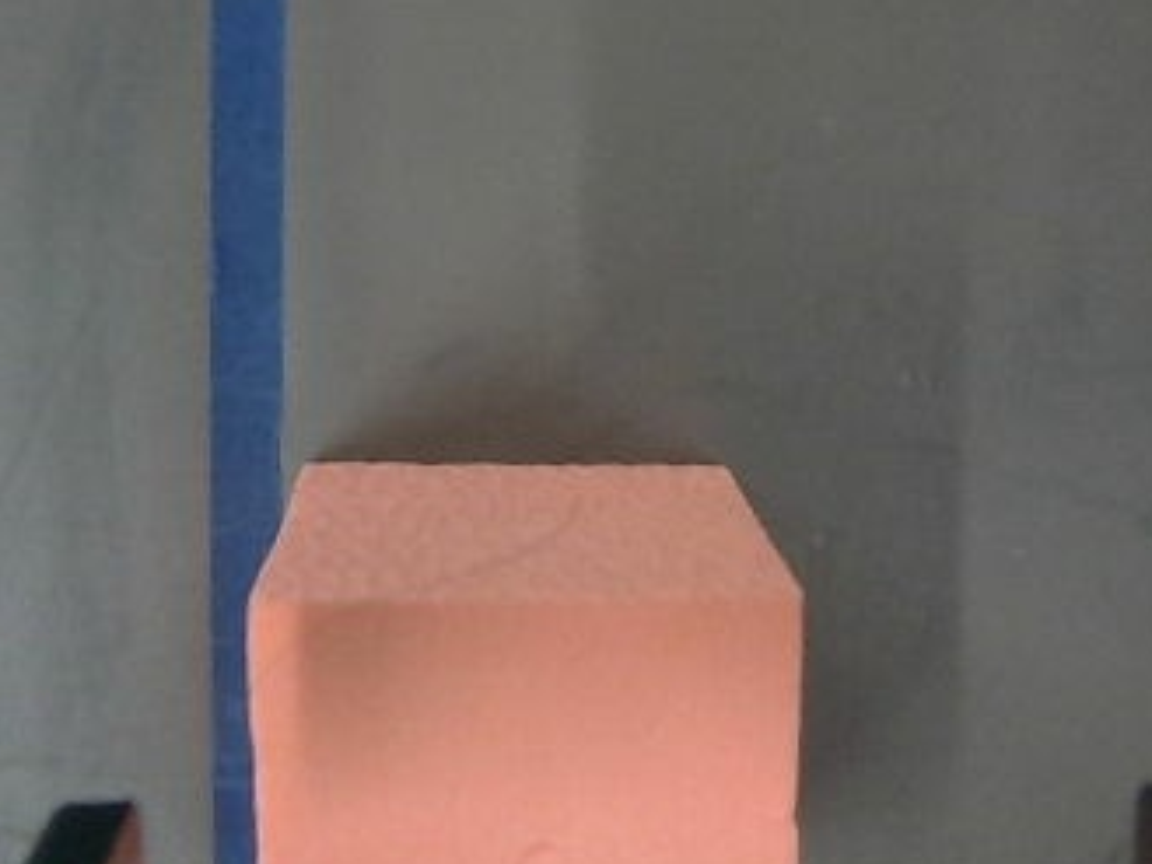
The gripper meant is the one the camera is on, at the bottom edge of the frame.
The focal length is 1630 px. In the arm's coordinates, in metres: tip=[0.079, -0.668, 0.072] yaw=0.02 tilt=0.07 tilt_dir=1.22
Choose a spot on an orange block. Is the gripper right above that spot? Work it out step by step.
Orange block: at (526, 676)
Going straight down, the gripper lands at: (623, 805)
Gap right in the image ≈ -0.010 m
Gap up in the image ≈ 0.014 m
Image right, in the arm's axes = (cos(yaw), sin(yaw)) = (cos(0.02), sin(0.02)) = (1.000, 0.020)
Image up, in the arm's axes = (-sin(yaw), cos(yaw)) = (-0.020, 1.000)
Move = gap right × image right + gap up × image up = -0.010 × (1.000, 0.020) + 0.014 × (-0.020, 1.000) = (-0.010, 0.014) m
Goal = tip + move = (0.079, -0.668) + (-0.010, 0.014) = (0.069, -0.654) m
Length of the move = √((-0.010)² + 0.014²) = 0.017 m
Lined up (within 0.02 m)? 0.017 < 0.02, so yes
